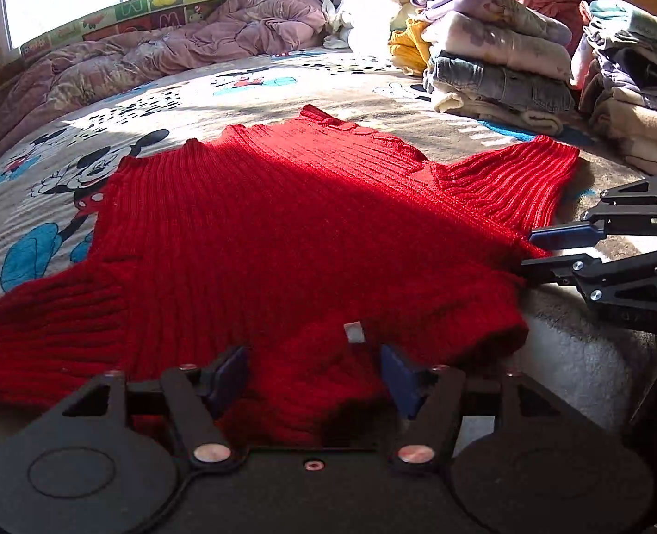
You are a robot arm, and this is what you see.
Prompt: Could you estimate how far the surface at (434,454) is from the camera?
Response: 5.9cm.

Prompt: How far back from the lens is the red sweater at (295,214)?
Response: 23.4cm.

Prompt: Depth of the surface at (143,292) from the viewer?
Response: 17.4cm.

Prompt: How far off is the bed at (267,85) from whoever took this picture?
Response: 66.9cm.

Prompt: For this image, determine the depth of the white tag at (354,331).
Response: 15.9cm.

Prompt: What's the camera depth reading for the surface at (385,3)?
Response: 82.7cm.

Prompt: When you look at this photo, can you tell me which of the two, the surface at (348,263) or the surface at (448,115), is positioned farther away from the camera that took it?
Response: The surface at (448,115).

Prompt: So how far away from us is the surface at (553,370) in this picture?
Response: 15.0cm.

